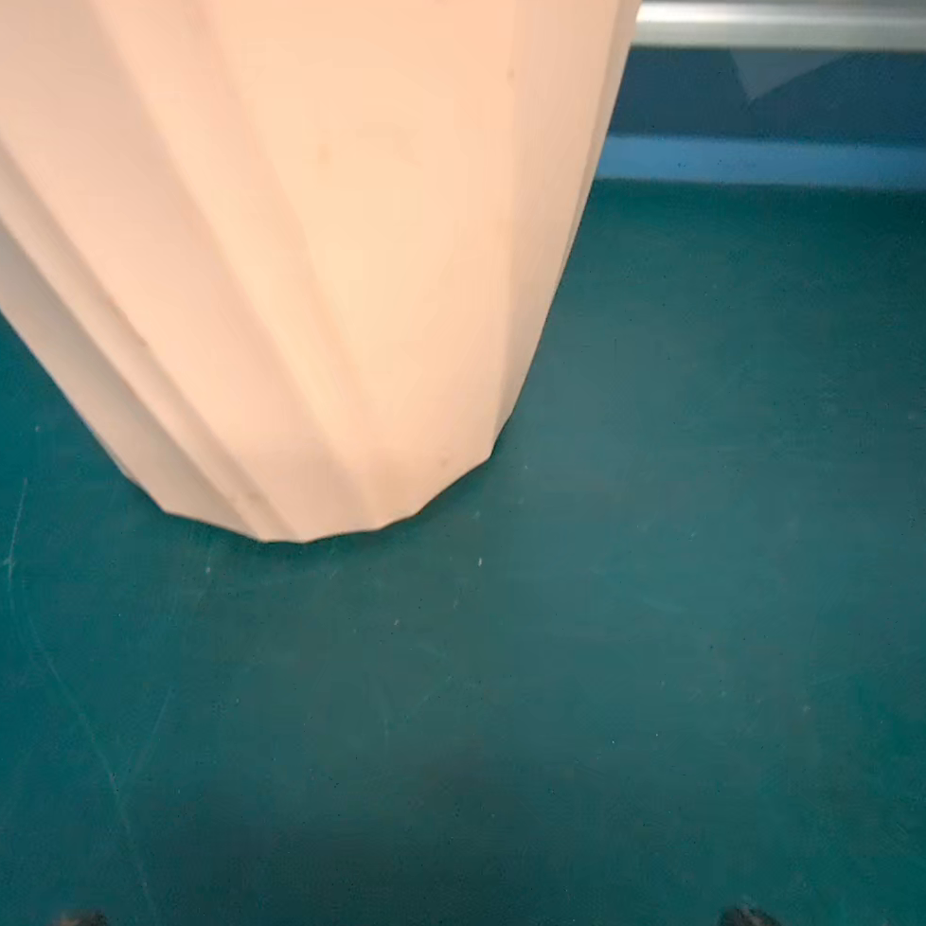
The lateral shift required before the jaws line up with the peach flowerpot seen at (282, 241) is 2 centimeters left.
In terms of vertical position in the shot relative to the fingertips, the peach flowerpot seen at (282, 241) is further up.
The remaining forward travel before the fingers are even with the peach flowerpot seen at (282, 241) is 5 centimeters.
